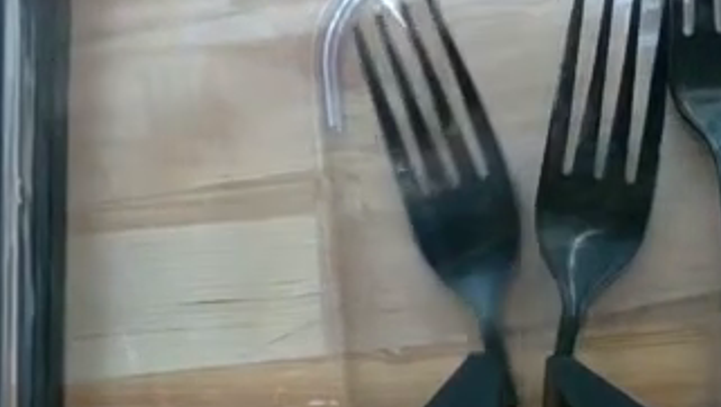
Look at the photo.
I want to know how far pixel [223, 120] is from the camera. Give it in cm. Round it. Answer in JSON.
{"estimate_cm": 19}
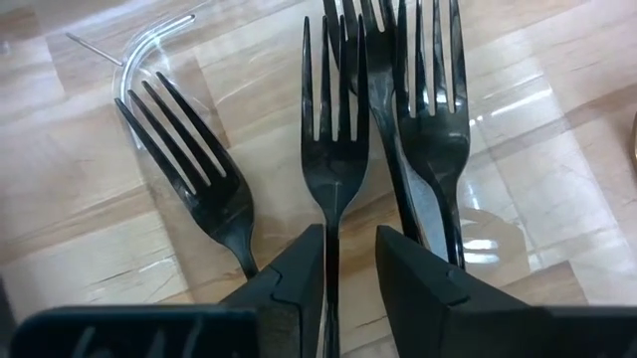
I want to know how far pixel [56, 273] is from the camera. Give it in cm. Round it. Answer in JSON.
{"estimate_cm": 12}
